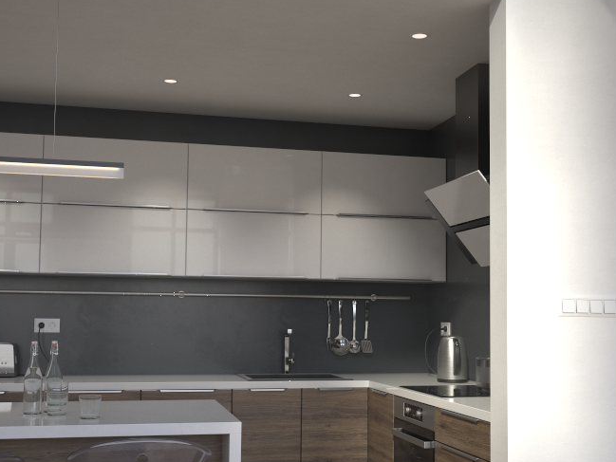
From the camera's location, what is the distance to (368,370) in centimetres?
551

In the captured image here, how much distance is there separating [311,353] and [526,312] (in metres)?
2.43

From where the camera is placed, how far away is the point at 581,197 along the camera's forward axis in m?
3.30

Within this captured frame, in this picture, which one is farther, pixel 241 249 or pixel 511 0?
pixel 241 249

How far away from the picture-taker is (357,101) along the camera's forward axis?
5.04 metres

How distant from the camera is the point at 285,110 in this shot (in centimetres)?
528

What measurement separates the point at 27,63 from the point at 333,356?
8.42 feet

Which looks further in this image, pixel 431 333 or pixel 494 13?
pixel 431 333

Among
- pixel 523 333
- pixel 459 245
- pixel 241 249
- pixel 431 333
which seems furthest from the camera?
pixel 431 333

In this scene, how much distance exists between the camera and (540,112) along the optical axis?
329 cm

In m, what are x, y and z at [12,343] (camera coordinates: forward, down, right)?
(4.93, 0.66, -1.72)

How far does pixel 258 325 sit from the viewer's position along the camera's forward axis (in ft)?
17.6

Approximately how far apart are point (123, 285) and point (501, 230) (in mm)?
2746

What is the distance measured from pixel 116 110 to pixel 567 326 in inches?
127

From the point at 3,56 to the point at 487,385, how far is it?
2.90 m

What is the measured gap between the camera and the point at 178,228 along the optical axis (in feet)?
16.4

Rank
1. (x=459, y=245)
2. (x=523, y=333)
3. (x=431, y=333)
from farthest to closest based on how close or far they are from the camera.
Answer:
(x=431, y=333), (x=459, y=245), (x=523, y=333)

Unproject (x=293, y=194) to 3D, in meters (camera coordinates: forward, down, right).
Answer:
(5.19, -0.23, -0.09)

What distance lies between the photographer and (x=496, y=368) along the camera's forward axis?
3246 mm

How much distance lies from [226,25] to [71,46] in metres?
0.84

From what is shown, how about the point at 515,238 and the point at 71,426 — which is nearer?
the point at 71,426

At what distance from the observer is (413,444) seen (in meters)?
4.12

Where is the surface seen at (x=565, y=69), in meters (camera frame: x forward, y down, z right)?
(3.33, -0.64, 1.02)
